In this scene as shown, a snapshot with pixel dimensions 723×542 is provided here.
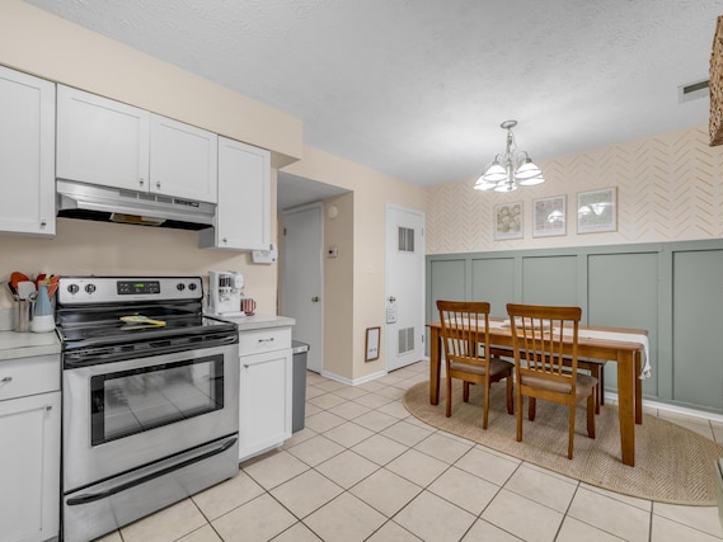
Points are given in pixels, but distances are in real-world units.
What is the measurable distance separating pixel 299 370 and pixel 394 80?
2.23 meters

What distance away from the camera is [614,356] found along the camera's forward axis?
2.24 m

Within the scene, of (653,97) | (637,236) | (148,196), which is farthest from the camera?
(637,236)

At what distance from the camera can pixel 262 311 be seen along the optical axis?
2.79 metres

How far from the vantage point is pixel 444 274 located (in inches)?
184

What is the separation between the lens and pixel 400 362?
14.8 ft

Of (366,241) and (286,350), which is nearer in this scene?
(286,350)

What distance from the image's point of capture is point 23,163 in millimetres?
1668

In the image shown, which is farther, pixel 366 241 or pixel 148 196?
pixel 366 241

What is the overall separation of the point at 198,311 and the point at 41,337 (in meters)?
0.86

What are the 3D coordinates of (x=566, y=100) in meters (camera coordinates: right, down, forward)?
(1.56, -1.30, 2.56)

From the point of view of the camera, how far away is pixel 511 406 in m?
2.99

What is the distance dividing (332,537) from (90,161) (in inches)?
91.0

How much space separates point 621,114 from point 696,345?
213 cm

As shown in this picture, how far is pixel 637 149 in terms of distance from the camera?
3.27 metres

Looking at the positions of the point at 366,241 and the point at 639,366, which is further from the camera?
the point at 366,241

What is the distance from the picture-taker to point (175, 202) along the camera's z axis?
2.14 m

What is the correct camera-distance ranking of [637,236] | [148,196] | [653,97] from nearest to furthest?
[148,196]
[653,97]
[637,236]

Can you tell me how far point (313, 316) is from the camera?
433 centimetres

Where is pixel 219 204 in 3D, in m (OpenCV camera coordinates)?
(-0.99, -0.46, 2.33)

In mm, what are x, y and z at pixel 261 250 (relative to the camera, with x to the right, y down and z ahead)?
(-776, -158, 2591)

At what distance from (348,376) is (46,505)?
2.71 metres

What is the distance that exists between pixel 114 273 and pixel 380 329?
2825 millimetres
